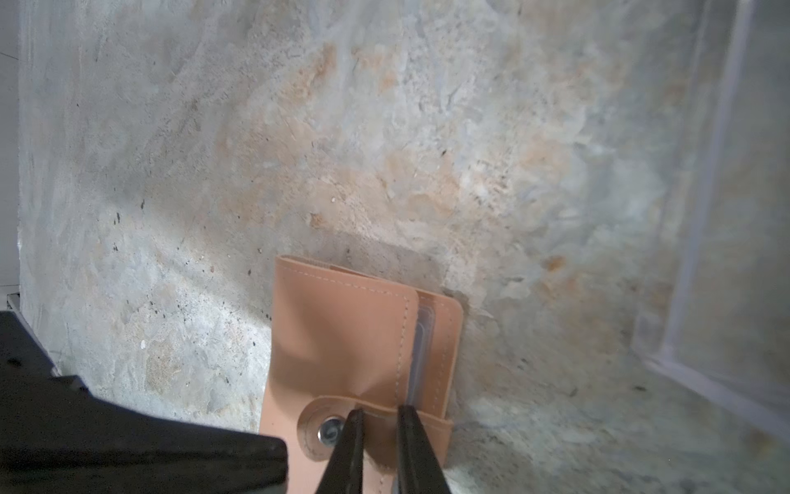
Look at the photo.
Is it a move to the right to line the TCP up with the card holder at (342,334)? No
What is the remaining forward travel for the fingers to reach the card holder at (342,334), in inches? It's 1.0 inches.
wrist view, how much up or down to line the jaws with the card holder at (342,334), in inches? I'd say 0.5 inches up.
